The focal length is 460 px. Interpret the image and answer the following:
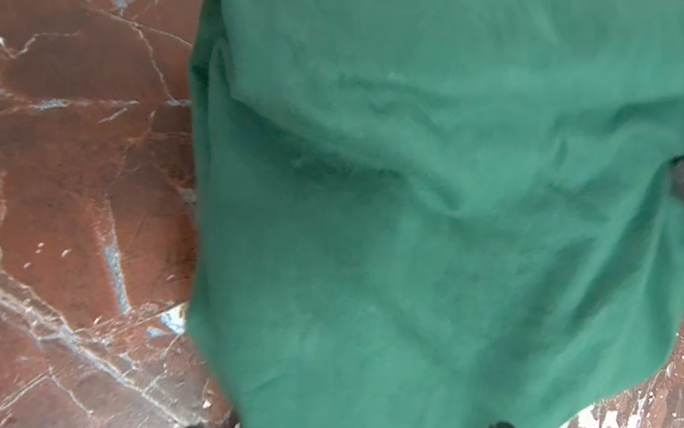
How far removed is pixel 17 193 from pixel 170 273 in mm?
53

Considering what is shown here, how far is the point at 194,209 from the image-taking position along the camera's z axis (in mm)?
173

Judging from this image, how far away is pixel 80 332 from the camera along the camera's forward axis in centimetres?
15.8

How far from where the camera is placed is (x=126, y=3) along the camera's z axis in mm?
159

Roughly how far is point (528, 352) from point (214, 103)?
17.5cm

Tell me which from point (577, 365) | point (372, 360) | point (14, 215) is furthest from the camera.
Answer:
point (577, 365)

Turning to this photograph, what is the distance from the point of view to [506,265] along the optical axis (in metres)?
0.21

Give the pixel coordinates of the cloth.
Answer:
(405, 206)

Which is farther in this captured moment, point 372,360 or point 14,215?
point 372,360

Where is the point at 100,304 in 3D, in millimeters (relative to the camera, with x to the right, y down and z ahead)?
(-82, 28, 160)

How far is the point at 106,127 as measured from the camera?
15.8cm

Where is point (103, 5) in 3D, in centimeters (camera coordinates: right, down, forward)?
(-8.1, -6.7, 15.6)

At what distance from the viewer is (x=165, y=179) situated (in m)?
0.17

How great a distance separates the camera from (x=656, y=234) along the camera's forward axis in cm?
23.1

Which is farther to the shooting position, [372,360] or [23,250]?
[372,360]

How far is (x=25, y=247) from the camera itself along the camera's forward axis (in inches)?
5.89

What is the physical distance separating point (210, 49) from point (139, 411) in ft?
0.40

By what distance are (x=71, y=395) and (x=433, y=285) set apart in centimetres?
13.5
